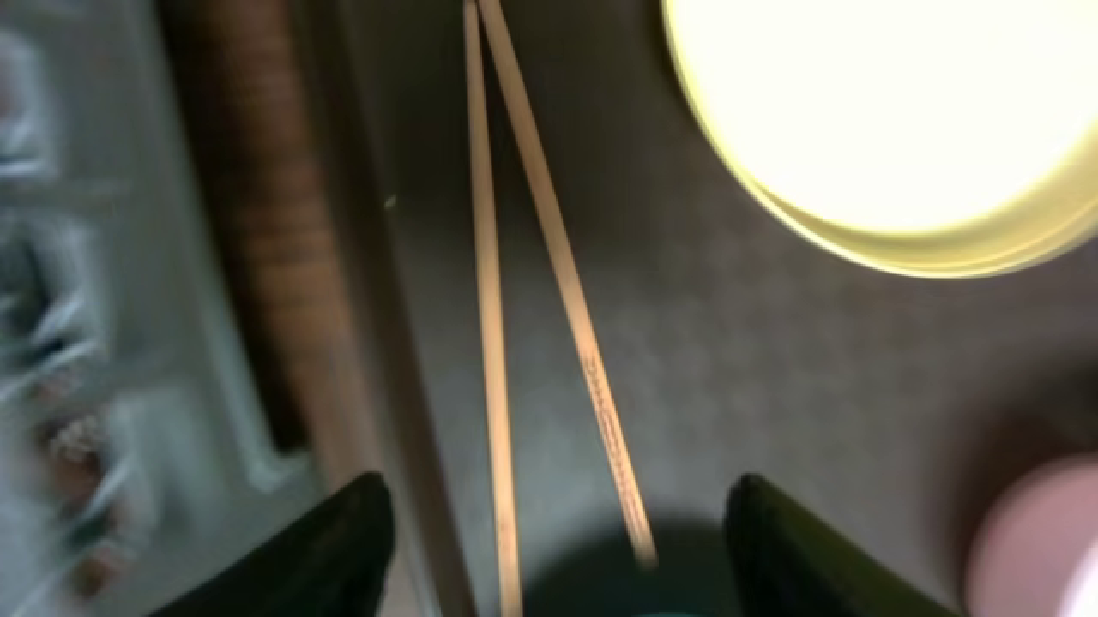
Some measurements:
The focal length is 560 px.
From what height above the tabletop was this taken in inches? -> The camera is at 7.2 inches.
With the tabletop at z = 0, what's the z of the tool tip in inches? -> I'd estimate 3.6 inches.
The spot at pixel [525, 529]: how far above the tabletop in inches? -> Its height is 0.0 inches.
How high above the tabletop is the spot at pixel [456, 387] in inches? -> It's 0.0 inches up.
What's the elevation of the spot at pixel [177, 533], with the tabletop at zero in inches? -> Its height is 2.3 inches.
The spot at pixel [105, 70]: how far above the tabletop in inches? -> Its height is 1.6 inches.
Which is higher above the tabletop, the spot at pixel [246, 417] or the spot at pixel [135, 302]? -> The spot at pixel [135, 302] is higher.
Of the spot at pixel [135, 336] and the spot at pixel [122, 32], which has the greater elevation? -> It's the spot at pixel [135, 336].
